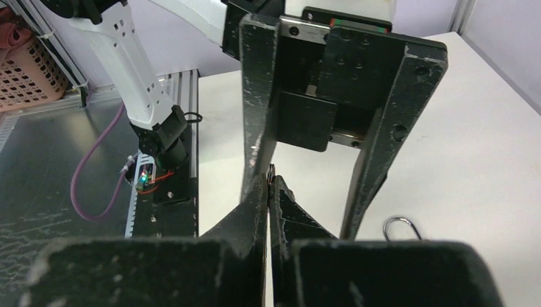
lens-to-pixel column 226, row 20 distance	26.9 centimeters
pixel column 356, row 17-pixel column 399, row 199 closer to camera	pixel column 356, row 17
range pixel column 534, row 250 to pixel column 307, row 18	53.2 centimeters
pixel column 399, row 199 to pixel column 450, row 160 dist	13.7 centimeters
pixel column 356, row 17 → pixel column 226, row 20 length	14.1 centimeters
